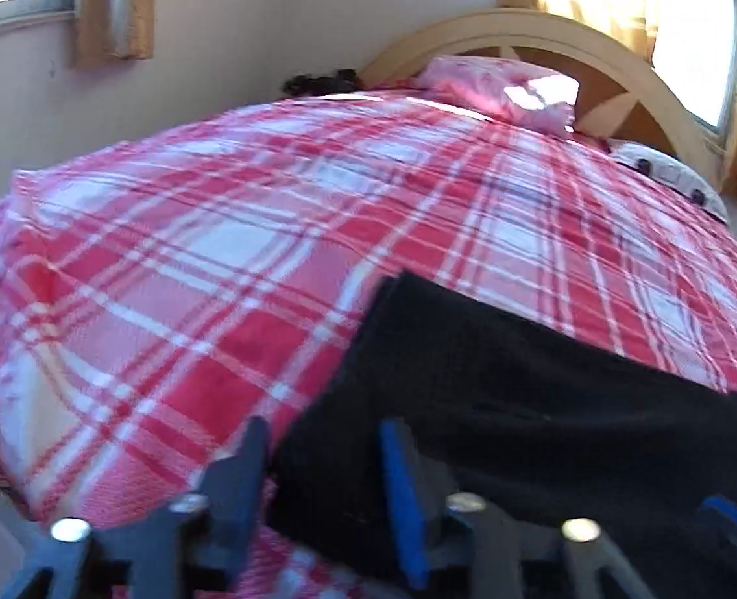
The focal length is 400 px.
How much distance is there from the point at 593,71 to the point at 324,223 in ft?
5.877

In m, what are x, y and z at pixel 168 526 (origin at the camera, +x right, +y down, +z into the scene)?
(-0.037, 0.043, 0.059)

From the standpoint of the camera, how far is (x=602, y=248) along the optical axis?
36.1 centimetres

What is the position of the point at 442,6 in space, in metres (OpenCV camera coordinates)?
(0.386, -1.361, 1.464)

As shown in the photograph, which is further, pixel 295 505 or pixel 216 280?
pixel 216 280

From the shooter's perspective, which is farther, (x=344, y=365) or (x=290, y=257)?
(x=290, y=257)

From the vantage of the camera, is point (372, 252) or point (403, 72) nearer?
point (372, 252)

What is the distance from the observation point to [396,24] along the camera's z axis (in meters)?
1.570

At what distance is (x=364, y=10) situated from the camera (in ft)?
5.139

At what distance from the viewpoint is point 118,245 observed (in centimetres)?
21.2

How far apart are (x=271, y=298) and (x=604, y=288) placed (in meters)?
0.264

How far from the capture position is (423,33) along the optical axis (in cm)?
153.3

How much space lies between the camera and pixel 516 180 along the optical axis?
1.549 feet

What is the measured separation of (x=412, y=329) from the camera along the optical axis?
158mm

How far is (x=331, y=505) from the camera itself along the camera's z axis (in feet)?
0.336

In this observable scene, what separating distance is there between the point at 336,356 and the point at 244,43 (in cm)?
189.5

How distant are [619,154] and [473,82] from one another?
2.008ft

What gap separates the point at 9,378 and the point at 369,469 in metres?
0.157

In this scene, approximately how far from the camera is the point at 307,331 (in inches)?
7.17

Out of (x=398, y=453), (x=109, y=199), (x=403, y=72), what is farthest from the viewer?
(x=403, y=72)

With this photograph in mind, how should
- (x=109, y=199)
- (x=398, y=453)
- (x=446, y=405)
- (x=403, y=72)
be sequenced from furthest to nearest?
(x=403, y=72) > (x=109, y=199) > (x=446, y=405) > (x=398, y=453)

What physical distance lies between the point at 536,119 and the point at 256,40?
4.384 feet

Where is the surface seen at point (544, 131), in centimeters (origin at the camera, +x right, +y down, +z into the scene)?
(58.6, -55.0, 112.9)
